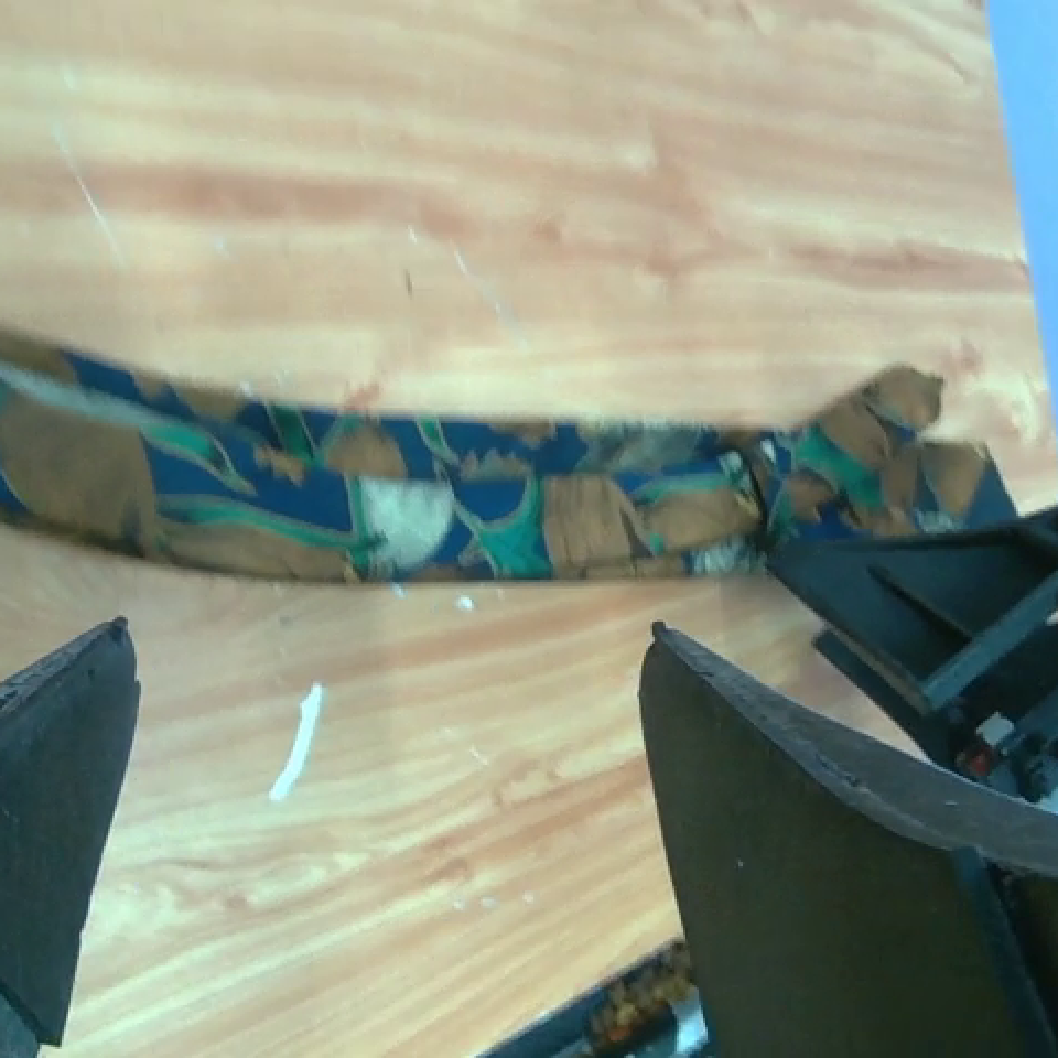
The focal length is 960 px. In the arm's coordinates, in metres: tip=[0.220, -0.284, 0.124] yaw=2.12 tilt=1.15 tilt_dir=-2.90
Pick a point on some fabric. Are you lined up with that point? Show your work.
Fabric: at (190, 474)
Spot straight below the gripper: (136, 665)
Error right in the image ≈ 0.011 m
Error up in the image ≈ 0.051 m
Image right, in the arm's axes = (cos(yaw), sin(yaw)) = (cos(2.12), sin(2.12)) = (-0.522, 0.853)
Image up, in the arm's axes = (-sin(yaw), cos(yaw)) = (-0.853, -0.522)
Move = error right × image right + error up × image up = 0.011 × (-0.522, 0.853) + 0.051 × (-0.853, -0.522) = (-0.049, -0.017) m
Target = tip + move = (0.220, -0.284) + (-0.049, -0.017) = (0.171, -0.301) m
Distance to move = √((-0.049)² + (-0.017)²) = 0.052 m
Lined up (within 0.02 m)? 0.052 ≥ 0.02, so no
